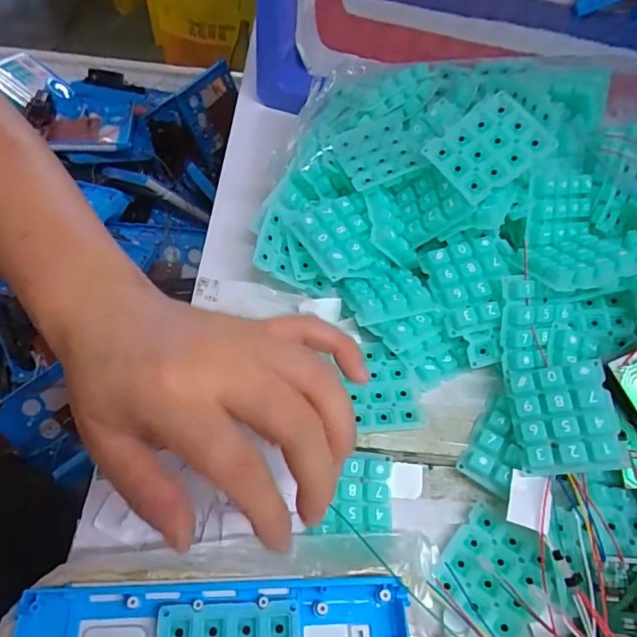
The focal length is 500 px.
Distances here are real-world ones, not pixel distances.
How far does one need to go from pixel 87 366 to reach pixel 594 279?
273 mm

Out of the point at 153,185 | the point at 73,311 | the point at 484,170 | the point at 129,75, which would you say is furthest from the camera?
the point at 129,75

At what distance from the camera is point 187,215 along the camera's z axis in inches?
31.19

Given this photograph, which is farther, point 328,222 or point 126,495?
point 328,222

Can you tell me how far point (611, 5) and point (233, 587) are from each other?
0.667m

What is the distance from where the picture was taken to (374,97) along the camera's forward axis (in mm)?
367

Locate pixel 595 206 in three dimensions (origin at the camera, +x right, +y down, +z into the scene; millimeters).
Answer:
(182, -73, 340)

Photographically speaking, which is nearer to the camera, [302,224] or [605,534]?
[605,534]

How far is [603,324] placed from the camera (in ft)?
1.051

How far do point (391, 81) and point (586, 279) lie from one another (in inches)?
7.57

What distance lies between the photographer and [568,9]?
0.611 m

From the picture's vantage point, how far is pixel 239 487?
0.601 feet

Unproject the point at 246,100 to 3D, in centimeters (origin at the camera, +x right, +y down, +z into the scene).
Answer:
(-6.7, -20.1, 46.9)

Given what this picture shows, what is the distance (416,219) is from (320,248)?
0.218ft

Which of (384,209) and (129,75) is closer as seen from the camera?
(384,209)

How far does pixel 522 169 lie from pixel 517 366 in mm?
116

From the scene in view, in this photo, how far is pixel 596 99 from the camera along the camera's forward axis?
1.242ft

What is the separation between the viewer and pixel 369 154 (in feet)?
1.123

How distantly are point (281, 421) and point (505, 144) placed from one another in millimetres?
223

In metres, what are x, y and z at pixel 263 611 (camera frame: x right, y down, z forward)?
(-0.024, 0.127, 0.207)

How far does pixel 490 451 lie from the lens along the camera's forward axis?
280 mm

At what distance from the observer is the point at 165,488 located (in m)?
0.177

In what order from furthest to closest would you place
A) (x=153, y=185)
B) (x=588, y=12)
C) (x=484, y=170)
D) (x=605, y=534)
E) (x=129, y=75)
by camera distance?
(x=129, y=75) > (x=153, y=185) > (x=588, y=12) > (x=484, y=170) > (x=605, y=534)
